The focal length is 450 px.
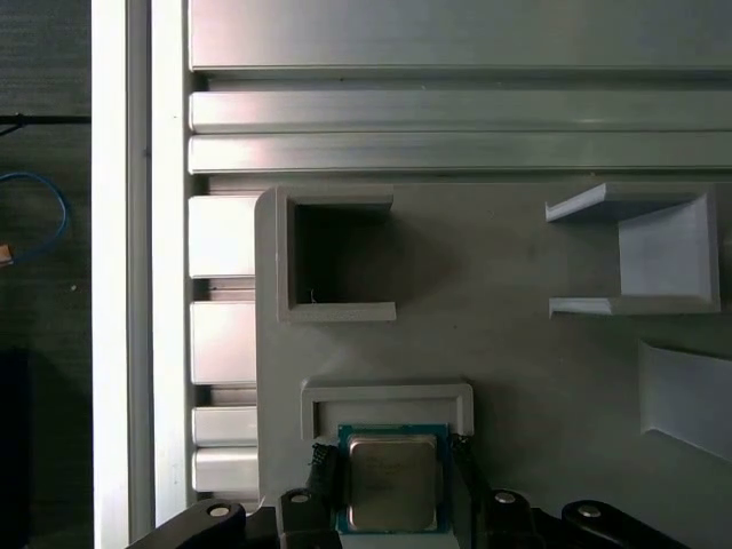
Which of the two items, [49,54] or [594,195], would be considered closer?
[594,195]

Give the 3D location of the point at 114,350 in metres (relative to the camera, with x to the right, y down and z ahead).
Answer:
(-0.094, 0.026, 0.168)

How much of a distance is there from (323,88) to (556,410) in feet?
0.49

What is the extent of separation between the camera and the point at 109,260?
169mm

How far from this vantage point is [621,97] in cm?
17.6

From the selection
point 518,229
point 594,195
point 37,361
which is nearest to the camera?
point 594,195

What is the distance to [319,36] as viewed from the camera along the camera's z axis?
0.568 feet

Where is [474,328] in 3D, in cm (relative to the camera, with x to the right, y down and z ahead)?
(3.9, 1.8, 16.5)

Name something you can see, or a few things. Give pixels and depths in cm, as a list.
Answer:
- shallow pale-grey walled nest (386, 395): 15.4 cm
- cpu (392, 480): 14.9 cm

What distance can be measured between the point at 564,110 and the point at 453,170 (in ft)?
0.17

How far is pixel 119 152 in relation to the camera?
17.0 centimetres

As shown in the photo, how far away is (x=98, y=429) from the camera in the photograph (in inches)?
6.59

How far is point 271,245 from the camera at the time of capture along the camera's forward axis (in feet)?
0.54

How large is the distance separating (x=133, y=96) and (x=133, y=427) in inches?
4.95

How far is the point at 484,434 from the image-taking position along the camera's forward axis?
0.540 feet

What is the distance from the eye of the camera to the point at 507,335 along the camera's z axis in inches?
6.52

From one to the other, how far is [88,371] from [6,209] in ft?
1.35

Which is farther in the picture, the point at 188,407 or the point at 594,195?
the point at 188,407
